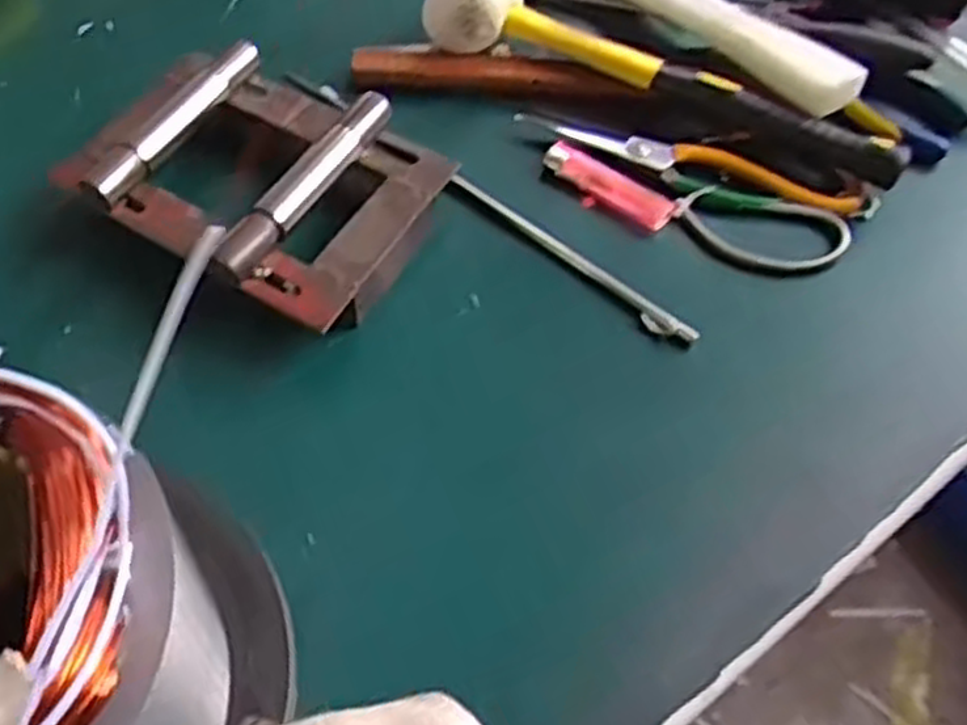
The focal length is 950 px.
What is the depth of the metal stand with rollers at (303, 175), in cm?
53.1
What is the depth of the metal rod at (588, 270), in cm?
50.8
